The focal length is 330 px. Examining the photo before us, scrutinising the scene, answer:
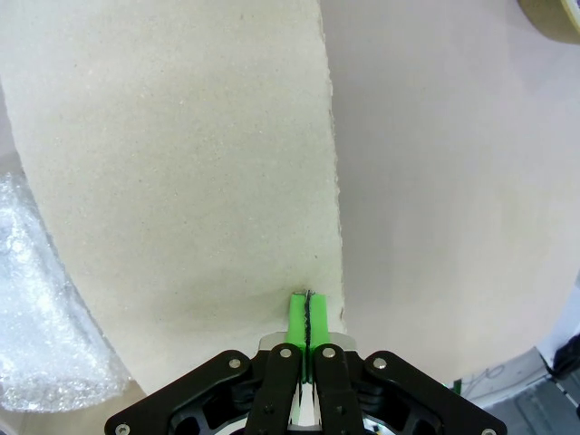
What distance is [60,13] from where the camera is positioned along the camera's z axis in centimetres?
7.1

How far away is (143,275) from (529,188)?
30.5 centimetres

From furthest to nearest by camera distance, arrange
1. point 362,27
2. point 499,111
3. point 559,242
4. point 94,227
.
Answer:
point 559,242 > point 499,111 > point 362,27 > point 94,227

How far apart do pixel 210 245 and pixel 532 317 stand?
0.424 metres

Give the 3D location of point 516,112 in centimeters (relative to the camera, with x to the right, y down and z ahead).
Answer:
(17.8, -8.9, 20.7)

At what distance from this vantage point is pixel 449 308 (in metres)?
0.298

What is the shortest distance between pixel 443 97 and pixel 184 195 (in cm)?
18.6

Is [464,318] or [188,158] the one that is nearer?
[188,158]

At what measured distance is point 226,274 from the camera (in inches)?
4.91

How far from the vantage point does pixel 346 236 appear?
0.799 ft

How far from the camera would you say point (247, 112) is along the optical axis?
99mm

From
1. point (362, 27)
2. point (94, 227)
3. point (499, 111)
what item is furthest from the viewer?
point (499, 111)

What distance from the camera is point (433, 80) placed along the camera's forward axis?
7.60 inches

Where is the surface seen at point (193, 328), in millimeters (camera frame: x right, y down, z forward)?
(-43, 45, 135)

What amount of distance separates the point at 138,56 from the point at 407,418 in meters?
0.139

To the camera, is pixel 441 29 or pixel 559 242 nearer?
pixel 441 29

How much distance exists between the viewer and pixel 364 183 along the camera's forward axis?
0.225m

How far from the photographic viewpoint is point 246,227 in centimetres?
11.7

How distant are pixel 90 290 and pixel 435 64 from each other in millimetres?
236

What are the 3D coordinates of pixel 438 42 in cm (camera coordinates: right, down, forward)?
(9.8, -12.2, 18.0)

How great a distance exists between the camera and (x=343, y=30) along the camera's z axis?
174 mm

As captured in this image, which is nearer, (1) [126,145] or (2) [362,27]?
(1) [126,145]

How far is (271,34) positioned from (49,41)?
0.075 meters
